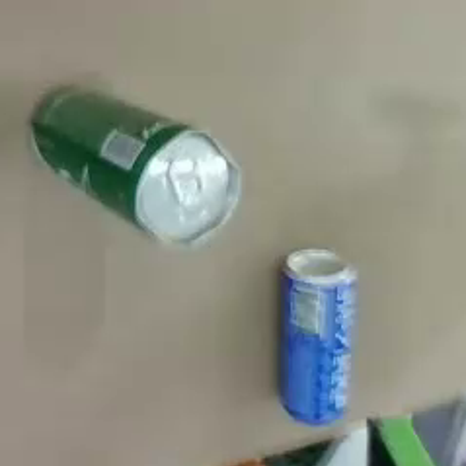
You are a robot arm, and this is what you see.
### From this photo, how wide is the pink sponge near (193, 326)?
I'd need a view that shows the pink sponge, and this one doesn't.

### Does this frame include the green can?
Yes.

